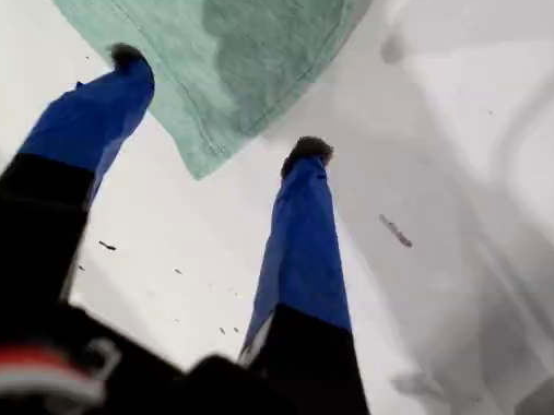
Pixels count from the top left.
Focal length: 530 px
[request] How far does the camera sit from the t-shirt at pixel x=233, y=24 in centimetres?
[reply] Roughly 18.8 centimeters
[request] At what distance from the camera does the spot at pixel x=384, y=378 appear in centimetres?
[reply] Roughly 23.5 centimeters
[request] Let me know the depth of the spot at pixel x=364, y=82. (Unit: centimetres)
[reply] Roughly 17.7 centimeters
